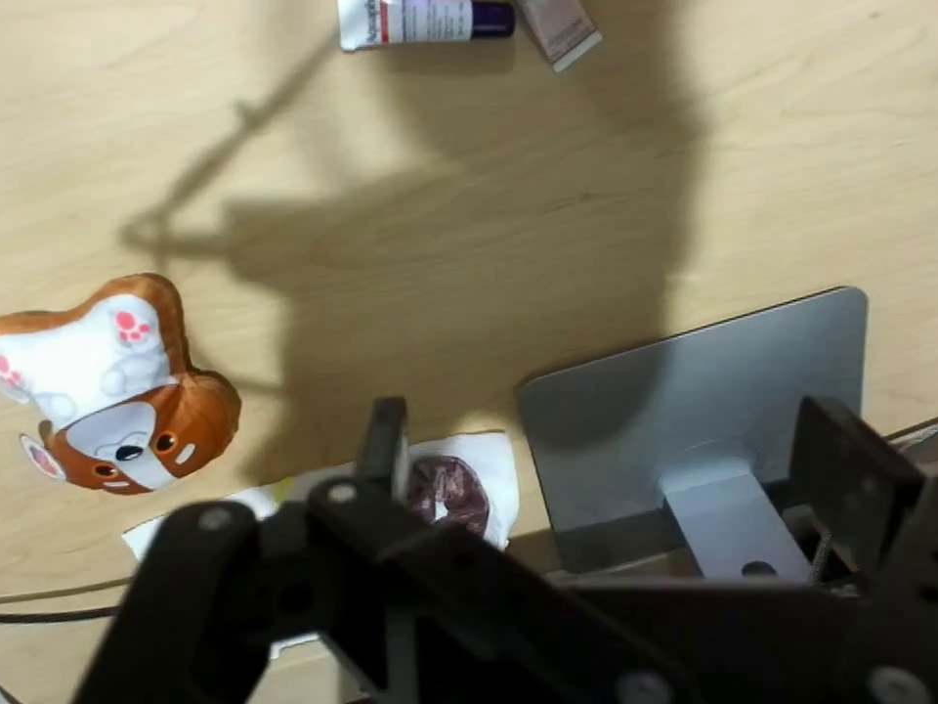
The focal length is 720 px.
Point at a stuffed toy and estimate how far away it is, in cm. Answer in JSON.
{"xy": [110, 391], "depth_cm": 37.5}
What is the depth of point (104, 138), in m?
0.363
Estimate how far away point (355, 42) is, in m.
0.340
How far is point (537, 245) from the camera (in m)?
0.430
